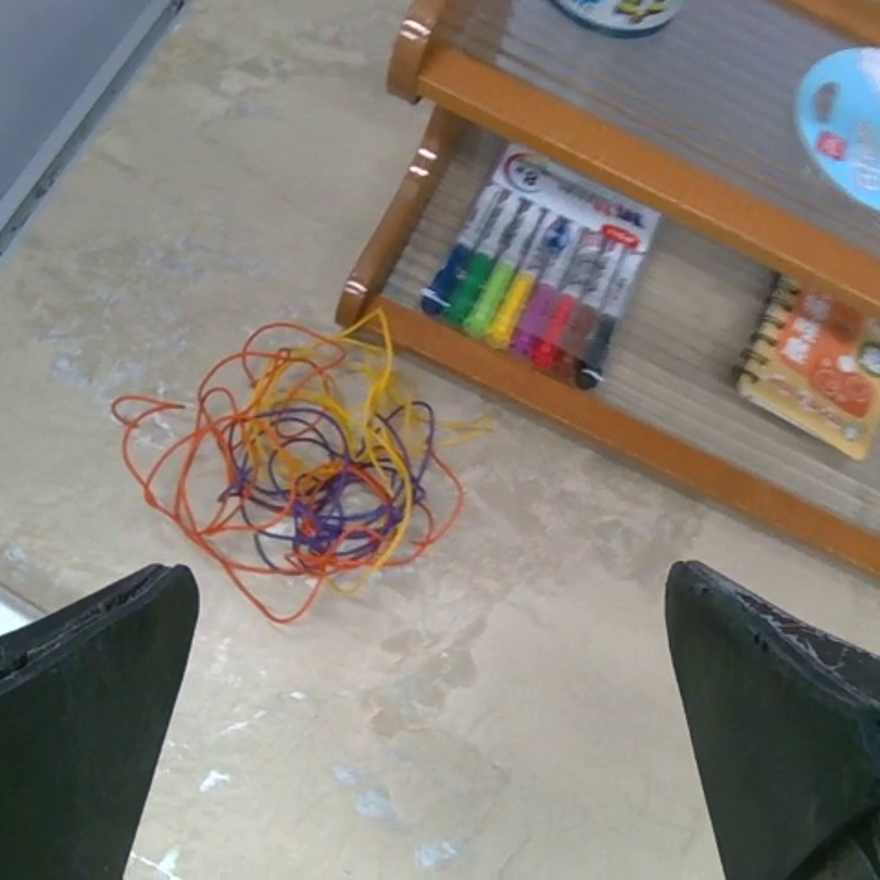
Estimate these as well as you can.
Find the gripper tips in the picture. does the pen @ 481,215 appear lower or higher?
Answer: higher
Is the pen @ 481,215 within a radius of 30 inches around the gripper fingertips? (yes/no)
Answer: yes
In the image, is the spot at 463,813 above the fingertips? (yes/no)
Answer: no
